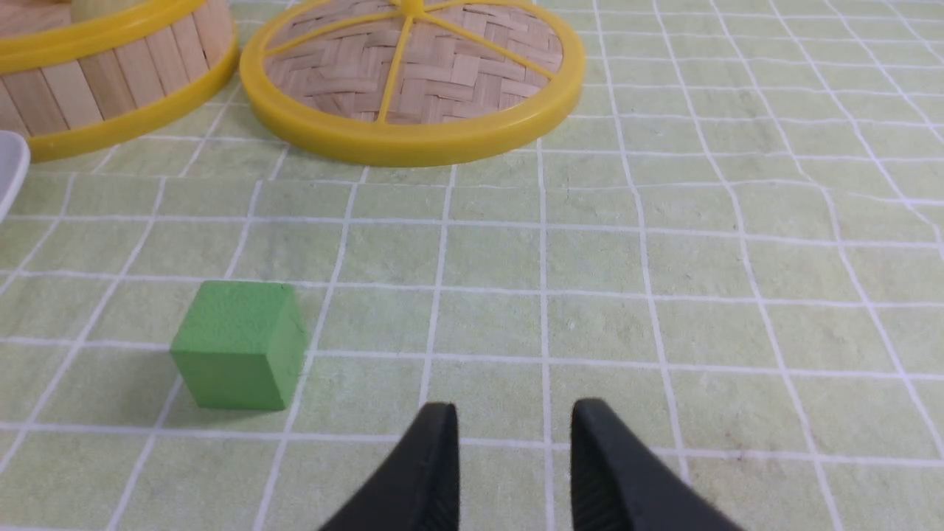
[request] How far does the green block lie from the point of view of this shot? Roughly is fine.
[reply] 9 in
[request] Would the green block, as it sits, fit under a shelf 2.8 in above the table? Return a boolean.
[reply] true
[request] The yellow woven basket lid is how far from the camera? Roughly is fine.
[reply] 15 in
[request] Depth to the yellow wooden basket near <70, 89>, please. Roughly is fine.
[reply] 14 in
